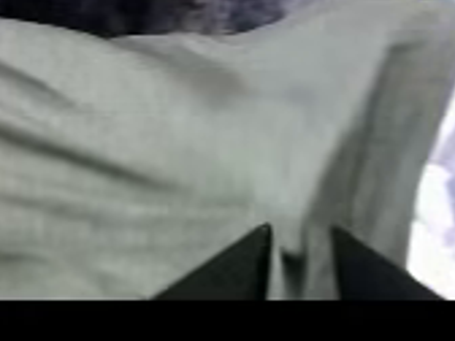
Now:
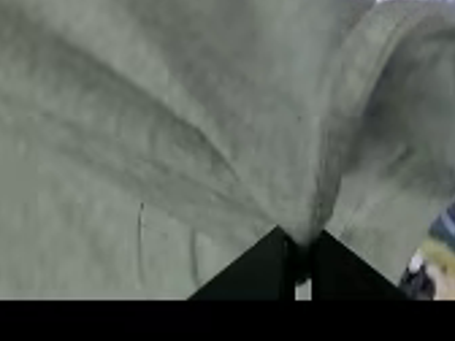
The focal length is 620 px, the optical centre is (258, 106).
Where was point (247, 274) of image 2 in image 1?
on the gripper
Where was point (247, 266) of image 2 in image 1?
on the gripper
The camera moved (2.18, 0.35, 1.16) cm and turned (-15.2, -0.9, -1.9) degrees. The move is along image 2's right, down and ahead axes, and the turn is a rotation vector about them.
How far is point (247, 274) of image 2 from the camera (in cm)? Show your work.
Match in image 1: it moves with the camera, so can't triangulate
Depth by eye ≈ 14.8 cm
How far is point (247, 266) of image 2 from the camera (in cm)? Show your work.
Match in image 1: it moves with the camera, so can't triangulate
Depth by eye ≈ 15.3 cm
